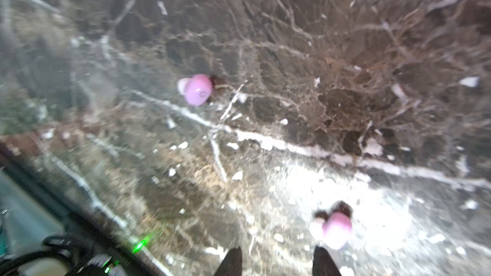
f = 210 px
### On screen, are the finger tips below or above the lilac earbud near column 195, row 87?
below

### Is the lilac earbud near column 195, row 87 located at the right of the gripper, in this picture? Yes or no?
no

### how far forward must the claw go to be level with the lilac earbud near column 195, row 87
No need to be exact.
8 centimetres

